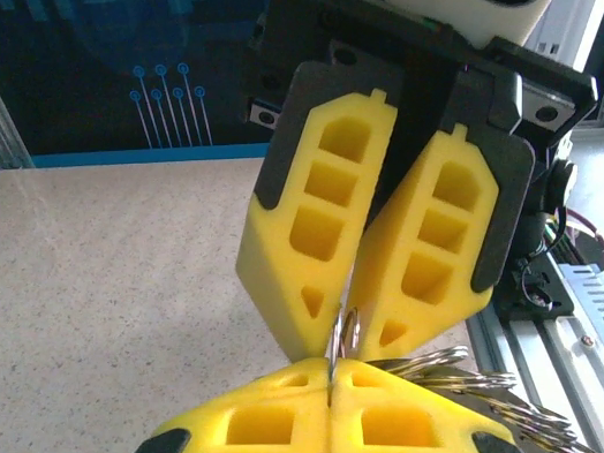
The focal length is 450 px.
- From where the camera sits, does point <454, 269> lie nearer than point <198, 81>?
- Yes.
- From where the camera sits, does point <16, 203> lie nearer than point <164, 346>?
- No.
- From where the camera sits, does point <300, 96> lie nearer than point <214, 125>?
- Yes.
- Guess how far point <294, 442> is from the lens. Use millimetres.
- Approximately 63 millimeters.
